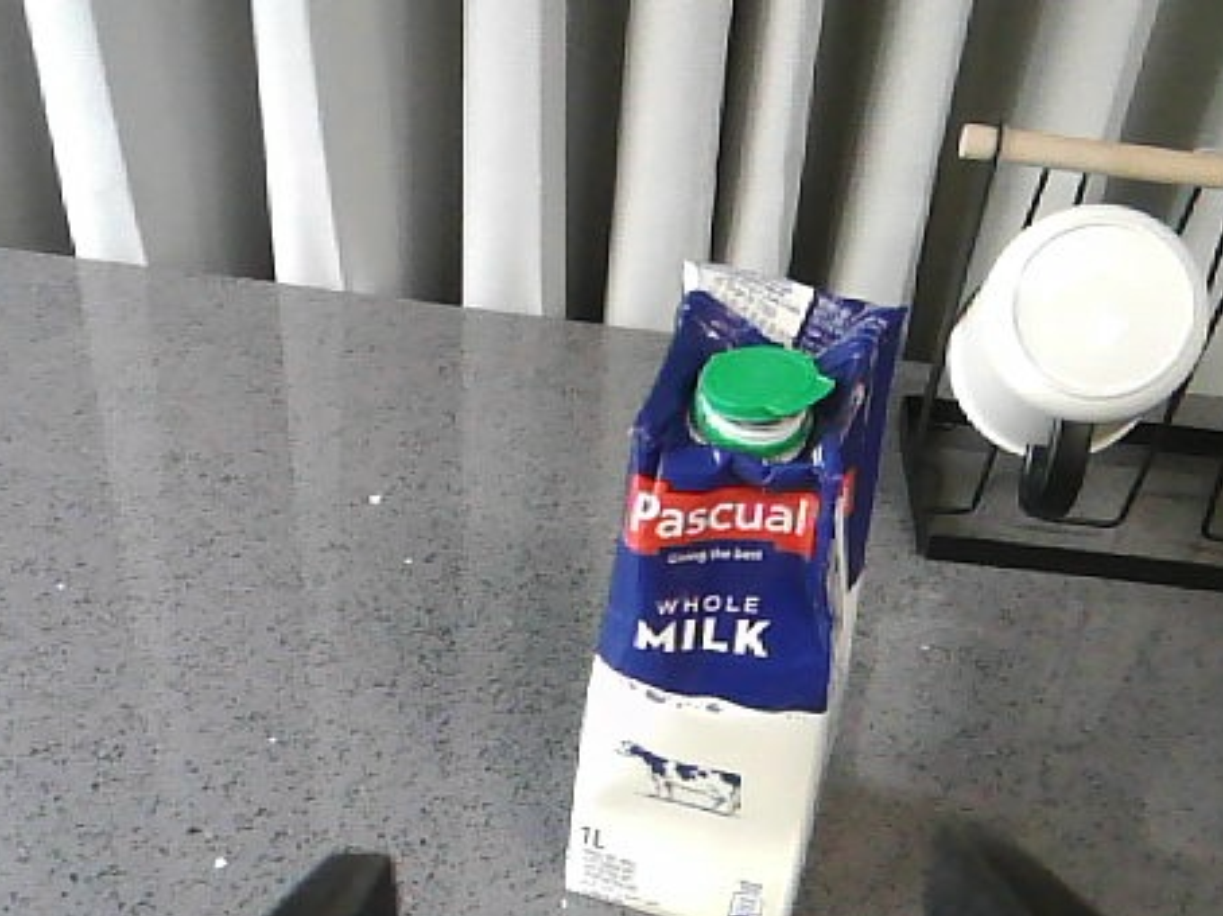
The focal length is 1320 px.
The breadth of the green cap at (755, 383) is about 1.3 in.
